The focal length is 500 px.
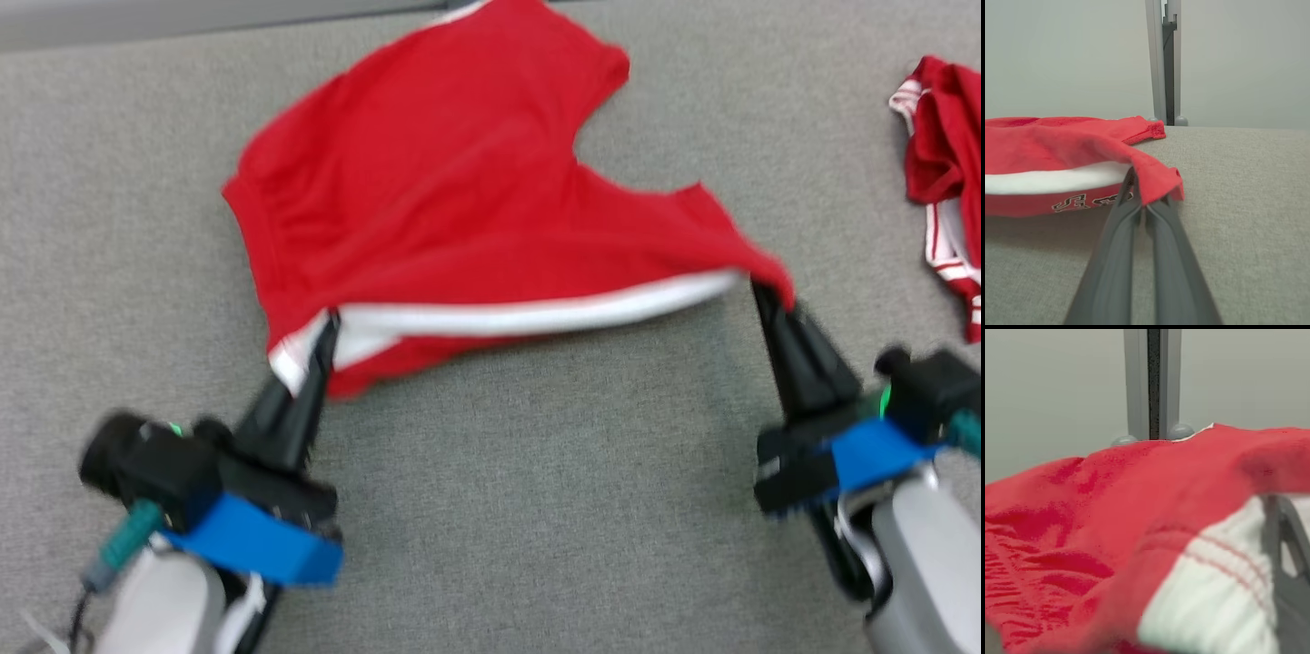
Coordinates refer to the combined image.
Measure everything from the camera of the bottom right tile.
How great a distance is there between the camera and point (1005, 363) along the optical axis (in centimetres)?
64.9

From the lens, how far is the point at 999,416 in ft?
2.23

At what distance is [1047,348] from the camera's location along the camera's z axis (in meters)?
0.65

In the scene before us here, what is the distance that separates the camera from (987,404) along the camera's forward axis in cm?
66.7

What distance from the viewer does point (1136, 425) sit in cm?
73.7

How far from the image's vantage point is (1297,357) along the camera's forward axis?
0.75 m
